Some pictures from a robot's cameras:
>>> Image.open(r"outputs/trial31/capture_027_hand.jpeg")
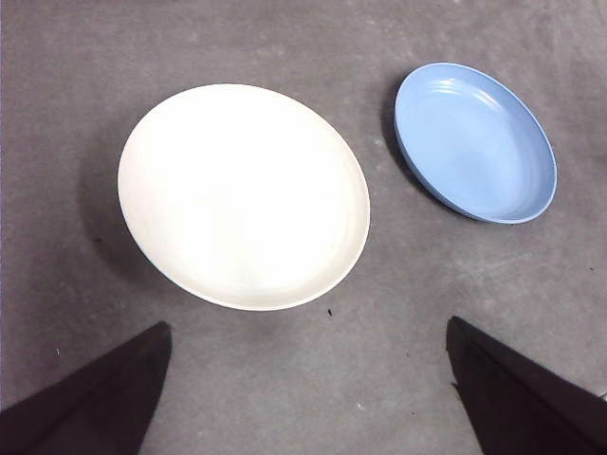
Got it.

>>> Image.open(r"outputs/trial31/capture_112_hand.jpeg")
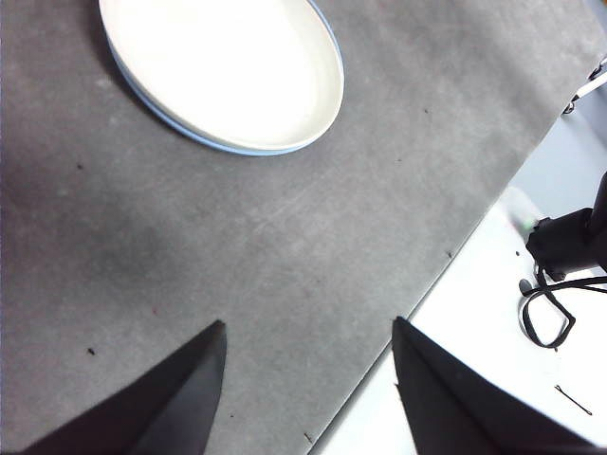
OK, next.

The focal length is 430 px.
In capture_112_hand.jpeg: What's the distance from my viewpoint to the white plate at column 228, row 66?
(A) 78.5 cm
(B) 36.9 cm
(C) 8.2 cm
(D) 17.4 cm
B
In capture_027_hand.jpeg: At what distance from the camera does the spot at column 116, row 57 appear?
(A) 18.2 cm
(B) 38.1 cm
B
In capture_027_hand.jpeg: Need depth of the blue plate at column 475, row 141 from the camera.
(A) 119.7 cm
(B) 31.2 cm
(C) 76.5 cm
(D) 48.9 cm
D
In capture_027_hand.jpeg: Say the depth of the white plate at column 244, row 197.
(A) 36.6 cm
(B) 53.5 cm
A
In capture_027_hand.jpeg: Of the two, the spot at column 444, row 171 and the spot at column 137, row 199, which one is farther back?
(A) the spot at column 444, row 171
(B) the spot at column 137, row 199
A
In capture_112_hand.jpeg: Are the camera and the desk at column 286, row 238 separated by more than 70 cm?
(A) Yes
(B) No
B
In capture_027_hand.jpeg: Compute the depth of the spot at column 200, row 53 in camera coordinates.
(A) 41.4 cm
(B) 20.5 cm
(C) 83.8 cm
A
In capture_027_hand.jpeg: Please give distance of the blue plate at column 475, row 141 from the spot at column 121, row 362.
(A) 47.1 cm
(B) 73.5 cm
A
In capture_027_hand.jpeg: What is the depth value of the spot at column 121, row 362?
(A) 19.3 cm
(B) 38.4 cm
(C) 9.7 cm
C
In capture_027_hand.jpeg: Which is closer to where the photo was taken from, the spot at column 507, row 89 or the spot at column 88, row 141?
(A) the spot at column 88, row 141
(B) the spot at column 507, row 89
A
